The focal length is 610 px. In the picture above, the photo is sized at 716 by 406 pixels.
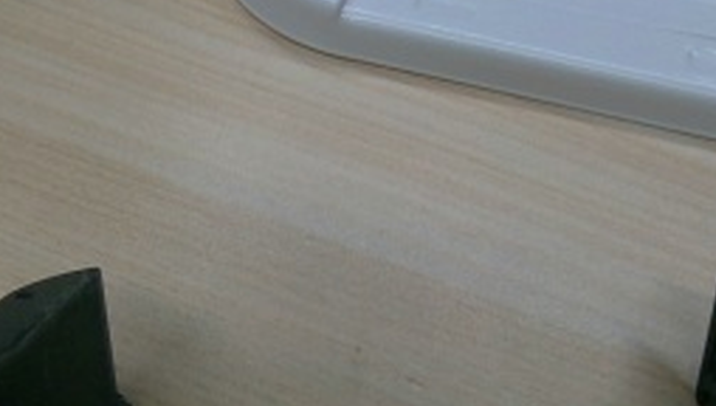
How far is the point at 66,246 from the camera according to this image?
108mm

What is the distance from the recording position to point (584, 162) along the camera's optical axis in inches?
4.71

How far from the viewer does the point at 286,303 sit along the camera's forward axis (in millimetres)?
103

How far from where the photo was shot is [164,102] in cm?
12.6

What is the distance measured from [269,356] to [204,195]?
0.034m

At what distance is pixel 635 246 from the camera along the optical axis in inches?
4.34

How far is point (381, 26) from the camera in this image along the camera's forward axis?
0.413ft

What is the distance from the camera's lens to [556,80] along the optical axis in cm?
12.4

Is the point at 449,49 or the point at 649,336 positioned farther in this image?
the point at 449,49

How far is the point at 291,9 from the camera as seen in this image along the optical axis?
13.1 centimetres

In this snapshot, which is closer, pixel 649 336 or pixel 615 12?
pixel 649 336

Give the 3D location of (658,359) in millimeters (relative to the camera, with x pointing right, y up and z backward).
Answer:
(49, -26, -99)

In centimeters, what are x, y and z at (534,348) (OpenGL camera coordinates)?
(2.9, -2.4, -10.0)

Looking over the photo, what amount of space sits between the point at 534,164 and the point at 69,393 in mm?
89

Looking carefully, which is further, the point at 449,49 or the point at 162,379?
the point at 449,49

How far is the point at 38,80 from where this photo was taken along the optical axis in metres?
0.128

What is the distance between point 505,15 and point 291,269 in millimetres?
67

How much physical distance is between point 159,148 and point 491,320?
0.070 m

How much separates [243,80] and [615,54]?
0.074 m

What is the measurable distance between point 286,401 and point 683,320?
0.224 ft

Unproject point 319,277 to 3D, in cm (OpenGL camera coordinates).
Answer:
(-0.7, -1.3, -10.6)
